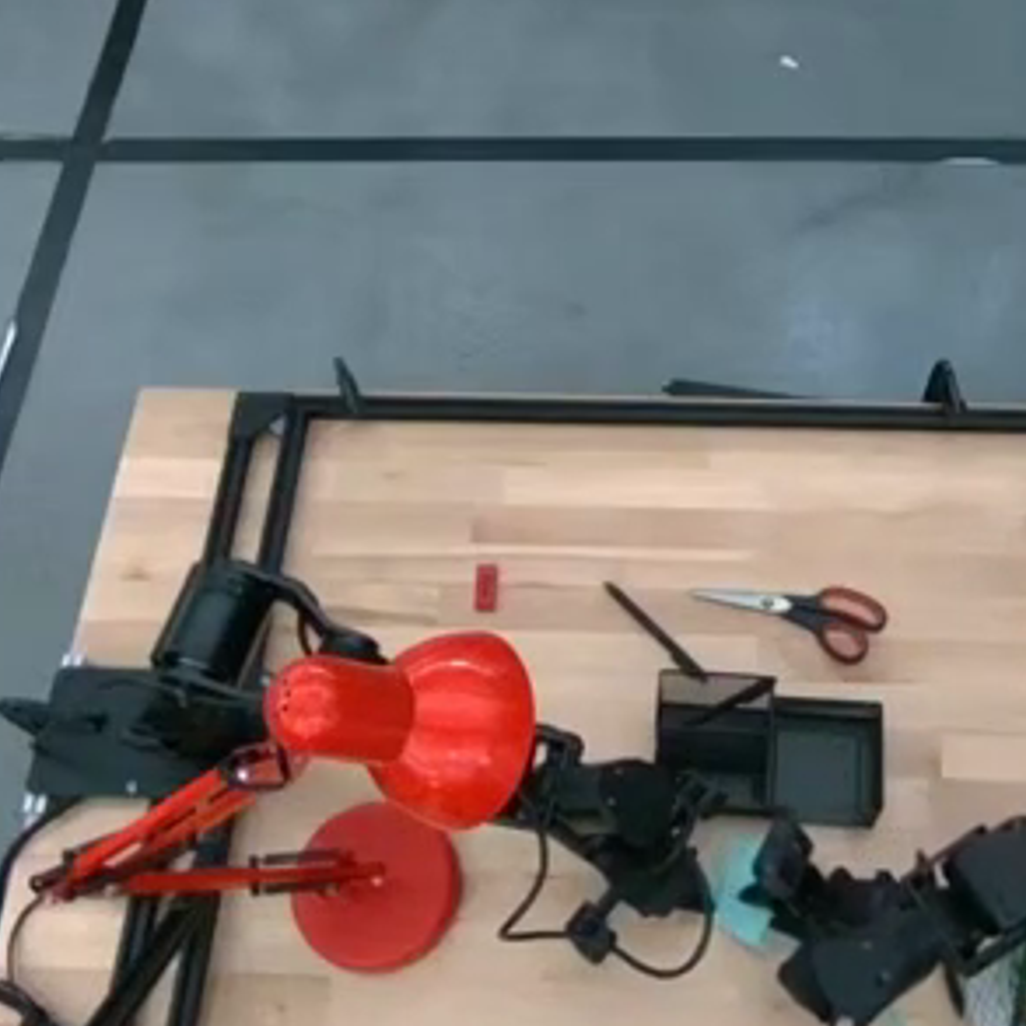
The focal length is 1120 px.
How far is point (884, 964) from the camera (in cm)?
75.5
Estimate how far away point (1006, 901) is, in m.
0.768
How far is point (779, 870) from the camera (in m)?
0.850
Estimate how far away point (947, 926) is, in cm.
78.4
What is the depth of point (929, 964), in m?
0.784
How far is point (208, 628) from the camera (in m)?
0.693
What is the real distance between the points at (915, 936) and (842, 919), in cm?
10.5
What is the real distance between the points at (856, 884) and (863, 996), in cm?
12.4
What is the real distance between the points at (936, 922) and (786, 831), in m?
0.136
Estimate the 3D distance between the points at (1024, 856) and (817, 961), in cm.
18.5
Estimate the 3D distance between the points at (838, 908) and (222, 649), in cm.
49.3
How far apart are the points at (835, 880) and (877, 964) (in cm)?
14.2
